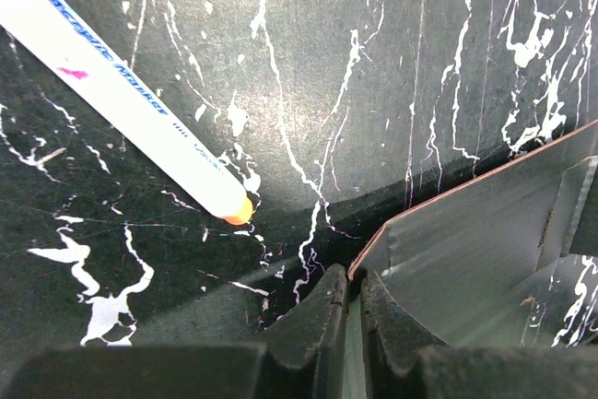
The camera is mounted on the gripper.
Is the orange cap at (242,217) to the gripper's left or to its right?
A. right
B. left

B

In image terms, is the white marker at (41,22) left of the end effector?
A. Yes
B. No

A

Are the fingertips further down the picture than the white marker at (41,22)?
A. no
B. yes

B

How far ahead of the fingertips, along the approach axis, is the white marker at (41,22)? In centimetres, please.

0.5 cm

